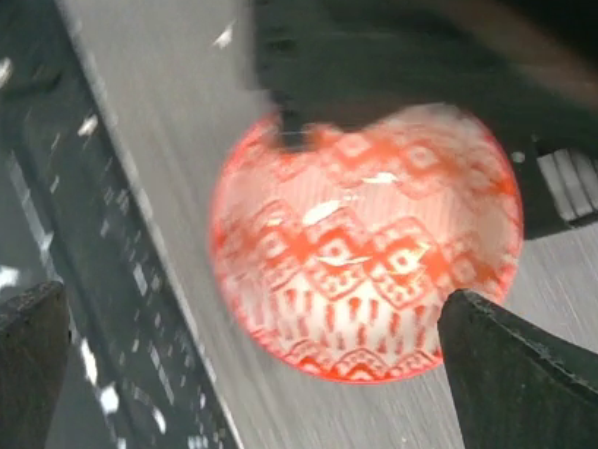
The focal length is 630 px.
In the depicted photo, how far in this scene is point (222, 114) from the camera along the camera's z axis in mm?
450

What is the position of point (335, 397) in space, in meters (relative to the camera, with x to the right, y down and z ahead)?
(0.024, 0.118, 0.433)

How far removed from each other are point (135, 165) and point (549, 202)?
28.4cm

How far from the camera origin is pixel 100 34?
433mm

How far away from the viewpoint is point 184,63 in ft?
1.47

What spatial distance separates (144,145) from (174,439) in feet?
0.64

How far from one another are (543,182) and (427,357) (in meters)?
0.24

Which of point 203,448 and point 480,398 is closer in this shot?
point 480,398

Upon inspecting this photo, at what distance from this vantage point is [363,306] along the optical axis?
0.27m

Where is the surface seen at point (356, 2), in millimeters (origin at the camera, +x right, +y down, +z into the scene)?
(12, -48, 136)

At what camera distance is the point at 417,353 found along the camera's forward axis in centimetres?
25.4

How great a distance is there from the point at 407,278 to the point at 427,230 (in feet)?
0.07

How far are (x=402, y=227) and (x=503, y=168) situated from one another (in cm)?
5.5

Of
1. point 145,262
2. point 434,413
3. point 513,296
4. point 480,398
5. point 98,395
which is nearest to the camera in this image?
point 480,398

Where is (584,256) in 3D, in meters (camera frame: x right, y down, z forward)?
(0.230, 0.026, 0.521)

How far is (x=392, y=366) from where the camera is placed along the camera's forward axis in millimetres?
251

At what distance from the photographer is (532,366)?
101 mm

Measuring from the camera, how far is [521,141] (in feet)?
1.47

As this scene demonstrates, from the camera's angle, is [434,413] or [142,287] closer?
[142,287]

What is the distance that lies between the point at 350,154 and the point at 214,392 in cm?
20.8

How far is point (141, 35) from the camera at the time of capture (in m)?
0.44

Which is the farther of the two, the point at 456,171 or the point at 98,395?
the point at 98,395

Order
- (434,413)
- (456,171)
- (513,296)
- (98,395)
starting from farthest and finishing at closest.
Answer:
(513,296)
(434,413)
(98,395)
(456,171)
